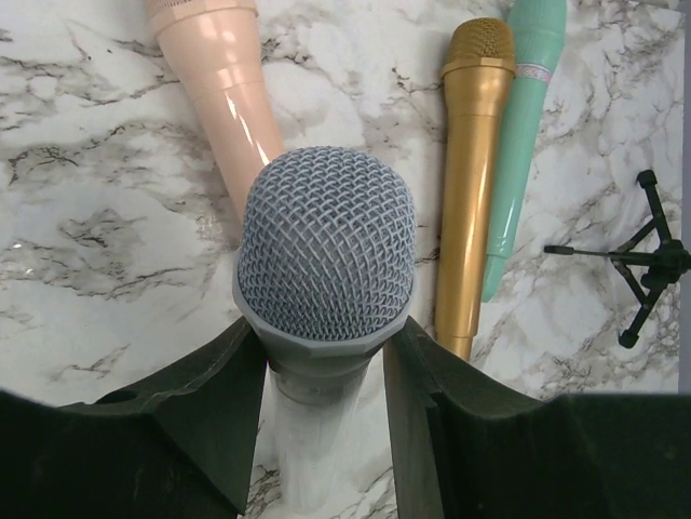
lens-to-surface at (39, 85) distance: 181 millimetres
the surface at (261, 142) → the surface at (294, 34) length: 86 millimetres
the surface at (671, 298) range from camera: 552 millimetres
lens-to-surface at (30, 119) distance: 181 millimetres
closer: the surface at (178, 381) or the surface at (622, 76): the surface at (178, 381)
